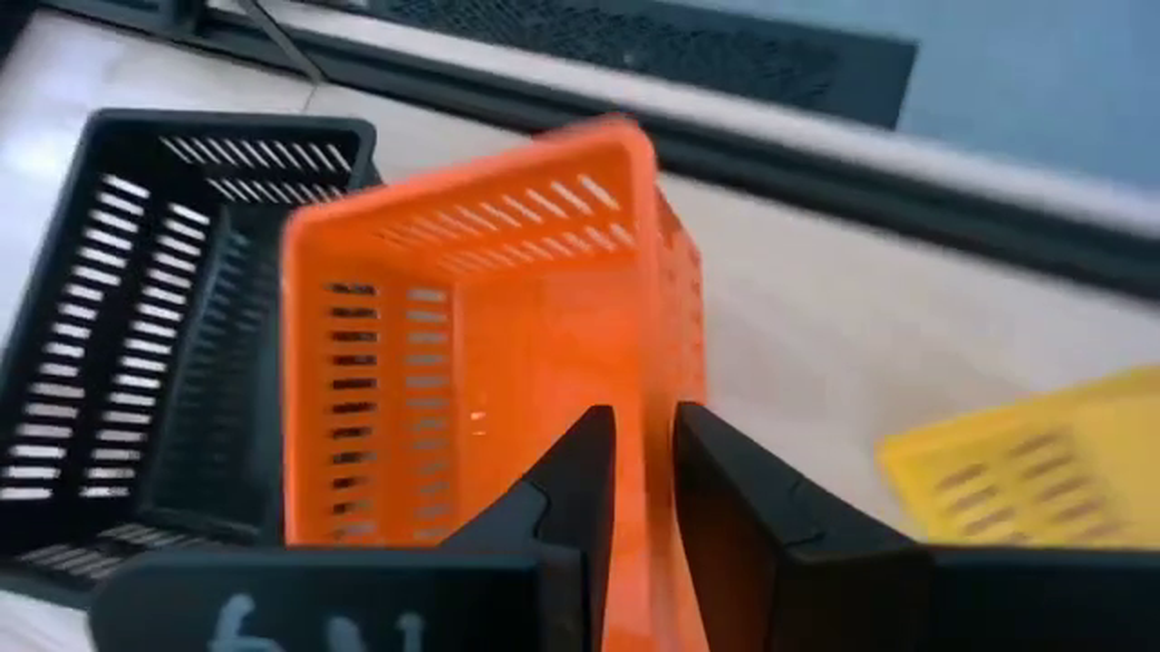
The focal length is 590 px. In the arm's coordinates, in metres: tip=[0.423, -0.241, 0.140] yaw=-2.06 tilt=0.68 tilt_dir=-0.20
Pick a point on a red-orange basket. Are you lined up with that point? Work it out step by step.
Red-orange basket: at (475, 364)
Spot straight below the gripper: (644, 428)
Gap right in the image ≈ -0.067 m
Gap up in the image ≈ 0.031 m
Image right, in the arm's axes = (cos(yaw), sin(yaw)) = (cos(-2.06), sin(-2.06)) = (-0.470, -0.883)
Image up, in the arm's axes = (-sin(yaw), cos(yaw)) = (0.883, -0.470)
Move = gap right * image right + gap up * image up = -0.067 * (-0.470, -0.883) + 0.031 * (0.883, -0.470) = (0.059, 0.045) m
Target = tip + move = (0.423, -0.241) + (0.059, 0.045) = (0.482, -0.196) m
Distance to move = sqrt(0.059^2 + 0.045^2) = 0.074 m
Lined up (within 0.02 m)? 0.074 >= 0.02, so no
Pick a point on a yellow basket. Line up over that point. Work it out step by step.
Yellow basket: at (1034, 475)
Spot straight below the gripper: (644, 428)
Gap right in the image ≈ 0.107 m
Gap up in the image ≈ -0.004 m
Image right, in the arm's axes = (cos(yaw), sin(yaw)) = (cos(-2.06), sin(-2.06)) = (-0.470, -0.883)
Image up, in the arm's axes = (-sin(yaw), cos(yaw)) = (0.883, -0.470)
Move = gap right * image right + gap up * image up = 0.107 * (-0.470, -0.883) + (-0.004) * (0.883, -0.470) = (-0.054, -0.093) m
Target = tip + move = (0.423, -0.241) + (-0.054, -0.093) = (0.369, -0.334) m
Distance to move = sqrt((-0.054)^2 + (-0.093)^2) = 0.108 m
Already lined up (within 0.02 m)? 0.108 >= 0.02, so no
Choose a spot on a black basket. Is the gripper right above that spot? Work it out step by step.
Black basket: at (154, 326)
Spot straight below the gripper: (644, 428)
Gap right in the image ≈ -0.204 m
Gap up in the image ≈ 0.052 m
Image right, in the arm's axes = (cos(yaw), sin(yaw)) = (cos(-2.06), sin(-2.06)) = (-0.470, -0.883)
Image up, in the arm's axes = (-sin(yaw), cos(yaw)) = (0.883, -0.470)
Move = gap right * image right + gap up * image up = -0.204 * (-0.470, -0.883) + 0.052 * (0.883, -0.470) = (0.142, 0.156) m
Target = tip + move = (0.423, -0.241) + (0.142, 0.156) = (0.565, -0.085) m
Distance to move = sqrt(0.142^2 + 0.156^2) = 0.211 m
Lined up (within 0.02 m)? 0.211 >= 0.02, so no
